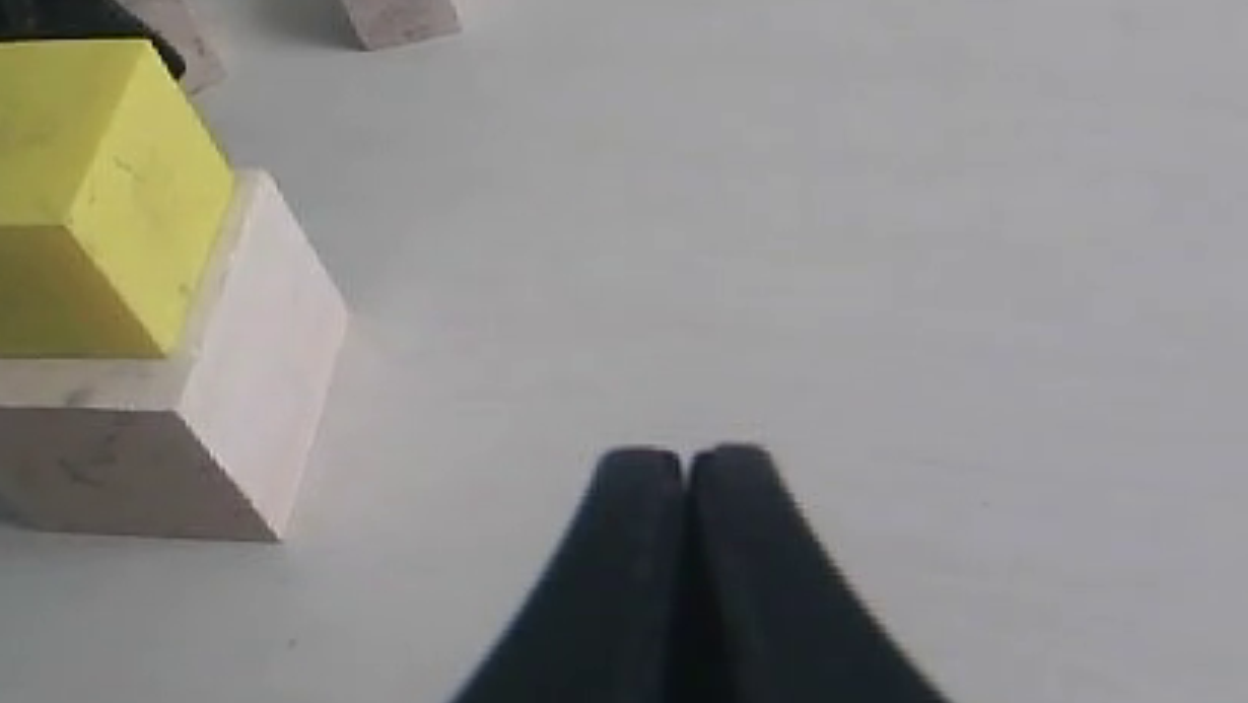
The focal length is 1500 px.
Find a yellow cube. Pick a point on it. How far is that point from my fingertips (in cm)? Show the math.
Where the fingertips would meet: at (687, 563), depth ≈ 12.0 cm
Yellow cube: at (47, 193), depth ≈ 36.4 cm
Forward = object depth - fingertip depth = 36.4 - 12.0 = 24.4 cm
Right of the fingertips ≈ -15.1 cm
Down from the fingertips ≈ -2.1 cm
Distance = √(forward² + right² + down²) = √(24.4² + (-15.1)² + (-2.1)²) = 28.8 cm
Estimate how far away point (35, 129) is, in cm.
37.8
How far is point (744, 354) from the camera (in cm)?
46.6
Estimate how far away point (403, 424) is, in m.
0.471
